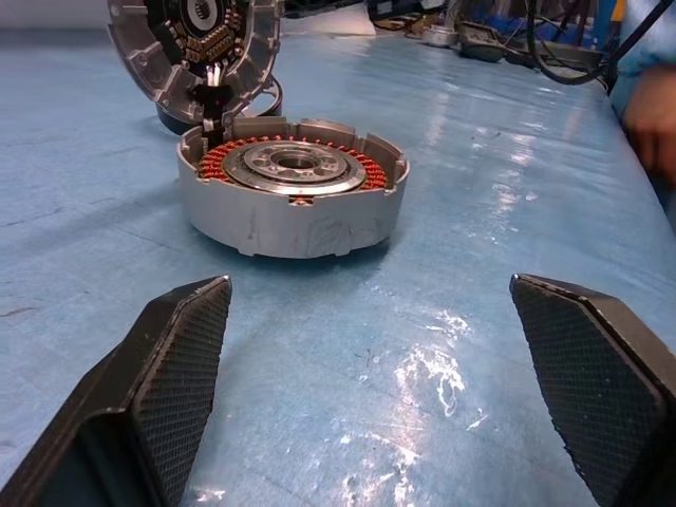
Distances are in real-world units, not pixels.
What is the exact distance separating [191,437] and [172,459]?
1.1 centimetres

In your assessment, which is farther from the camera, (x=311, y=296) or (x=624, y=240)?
(x=624, y=240)

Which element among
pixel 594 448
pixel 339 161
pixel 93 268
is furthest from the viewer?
pixel 339 161

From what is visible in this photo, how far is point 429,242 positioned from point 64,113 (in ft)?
0.854

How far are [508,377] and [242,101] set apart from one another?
0.167m

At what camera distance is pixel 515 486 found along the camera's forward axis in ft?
0.320

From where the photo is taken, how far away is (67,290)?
132 millimetres

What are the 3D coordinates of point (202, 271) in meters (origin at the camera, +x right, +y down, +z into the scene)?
(-0.049, 0.005, 0.150)

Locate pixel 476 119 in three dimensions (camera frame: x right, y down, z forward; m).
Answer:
(0.137, -0.138, 0.406)

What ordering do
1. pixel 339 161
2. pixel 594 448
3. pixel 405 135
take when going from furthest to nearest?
pixel 405 135 → pixel 339 161 → pixel 594 448

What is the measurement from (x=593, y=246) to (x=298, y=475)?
18.8 centimetres

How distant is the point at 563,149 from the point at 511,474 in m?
0.331

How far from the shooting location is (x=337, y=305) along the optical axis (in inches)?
5.68

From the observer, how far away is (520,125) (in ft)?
1.351

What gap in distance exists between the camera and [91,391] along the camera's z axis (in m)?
0.061

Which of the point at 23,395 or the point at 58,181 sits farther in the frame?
the point at 58,181

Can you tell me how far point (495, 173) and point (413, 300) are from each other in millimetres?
170

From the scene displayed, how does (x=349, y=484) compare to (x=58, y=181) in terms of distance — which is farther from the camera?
(x=58, y=181)

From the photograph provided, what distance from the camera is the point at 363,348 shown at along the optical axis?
0.129 meters

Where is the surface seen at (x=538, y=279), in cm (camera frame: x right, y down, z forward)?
(4.7, 0.5, 9.6)

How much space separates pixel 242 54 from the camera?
0.195 meters

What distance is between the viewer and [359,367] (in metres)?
0.122

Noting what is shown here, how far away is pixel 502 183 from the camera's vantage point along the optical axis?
26.8cm
